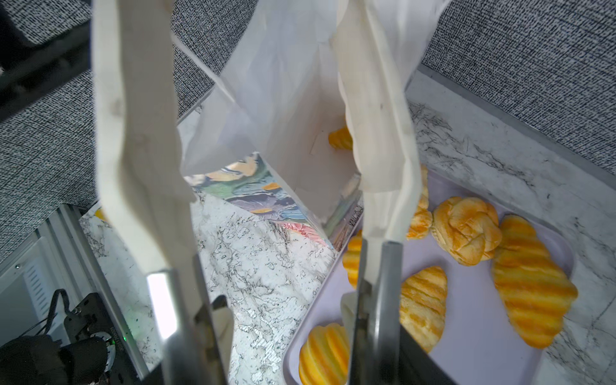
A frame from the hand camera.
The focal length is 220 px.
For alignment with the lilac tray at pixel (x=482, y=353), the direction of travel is right.
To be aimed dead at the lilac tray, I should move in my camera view down.
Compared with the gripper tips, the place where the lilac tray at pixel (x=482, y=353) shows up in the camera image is lower.
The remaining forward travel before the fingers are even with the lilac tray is 97 millimeters.
